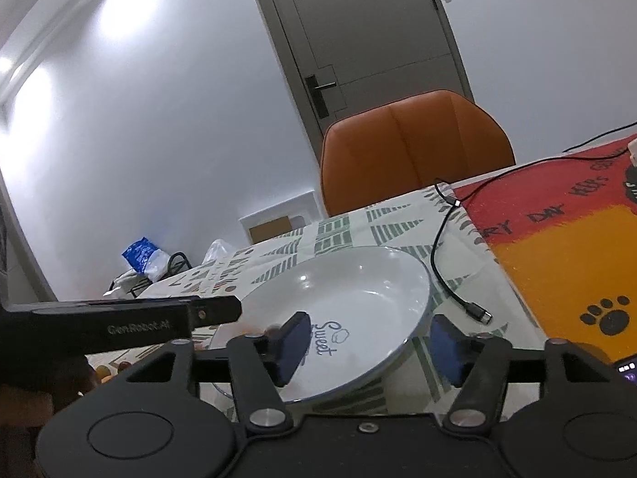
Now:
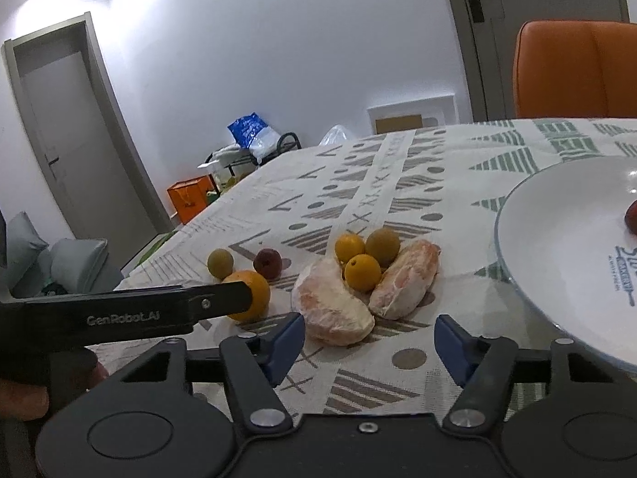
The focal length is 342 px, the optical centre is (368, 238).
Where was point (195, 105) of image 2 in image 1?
[92, 234]
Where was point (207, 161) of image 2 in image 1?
[111, 288]
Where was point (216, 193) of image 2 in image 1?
hidden
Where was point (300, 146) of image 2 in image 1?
[189, 264]
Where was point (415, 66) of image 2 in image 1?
[274, 171]
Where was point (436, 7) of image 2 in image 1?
[285, 111]
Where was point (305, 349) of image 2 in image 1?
hidden
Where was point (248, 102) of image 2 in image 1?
[138, 222]
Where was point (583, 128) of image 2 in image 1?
[355, 220]
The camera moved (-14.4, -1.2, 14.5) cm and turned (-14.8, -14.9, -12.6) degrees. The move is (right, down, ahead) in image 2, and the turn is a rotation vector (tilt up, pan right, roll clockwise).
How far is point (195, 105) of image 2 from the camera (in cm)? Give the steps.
Match in image 1: (92, 234)
Lens distortion: too large to triangulate
Estimated depth ~ 198.5 cm
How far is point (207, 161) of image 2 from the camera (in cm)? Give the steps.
Match in image 1: (111, 288)
Lens distortion: too large to triangulate
Estimated depth ~ 200.7 cm
